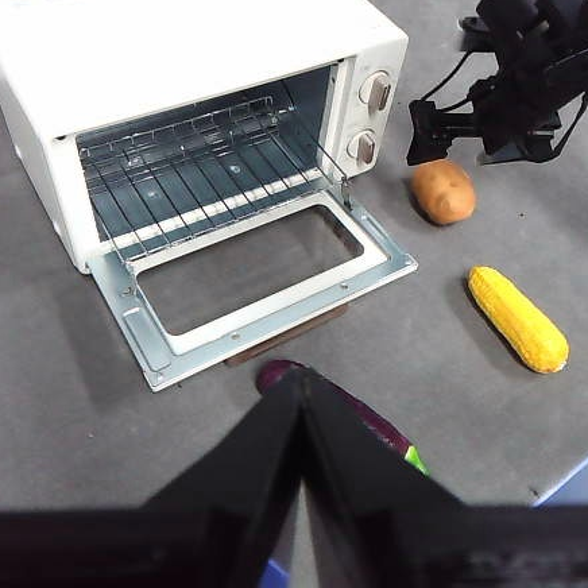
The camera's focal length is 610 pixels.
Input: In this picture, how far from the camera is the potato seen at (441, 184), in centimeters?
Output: 69.2 cm.
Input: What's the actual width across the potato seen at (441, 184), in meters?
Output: 0.063 m.
